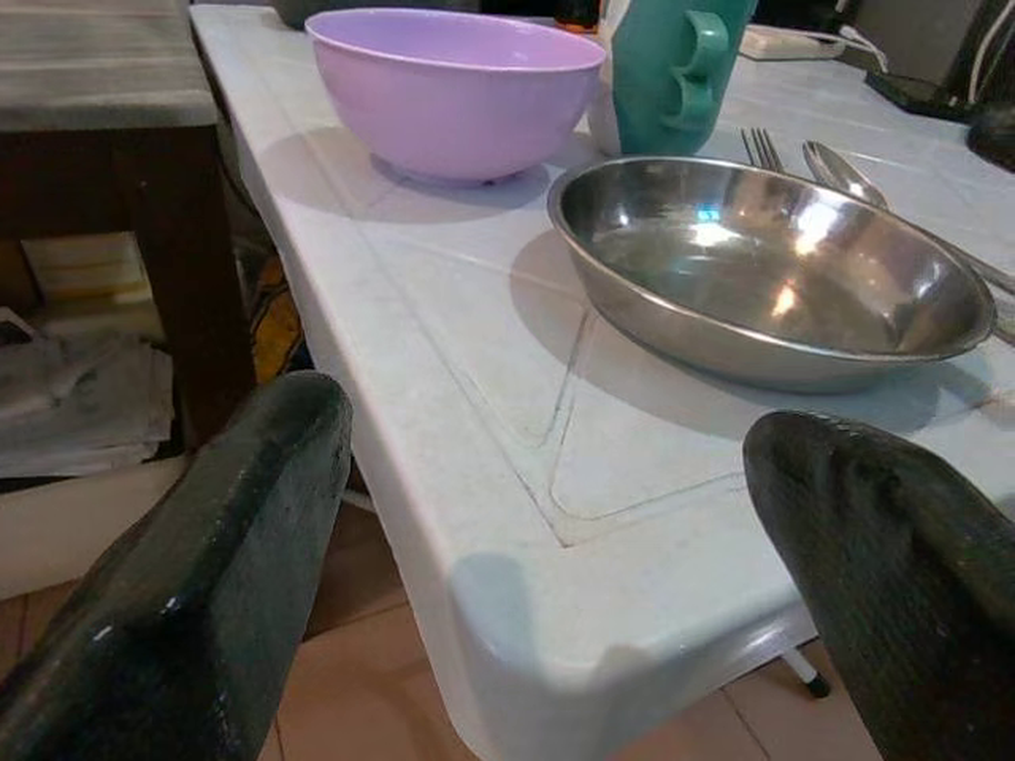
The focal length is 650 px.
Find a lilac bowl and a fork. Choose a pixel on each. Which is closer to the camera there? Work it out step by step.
Lilac bowl: at (455, 95), depth ≈ 26.2 cm
Fork: at (749, 135), depth ≈ 46.3 cm
Depths: 26.2 < 46.3
Closer: lilac bowl
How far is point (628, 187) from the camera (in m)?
0.28
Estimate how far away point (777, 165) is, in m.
0.41
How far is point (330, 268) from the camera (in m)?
0.25
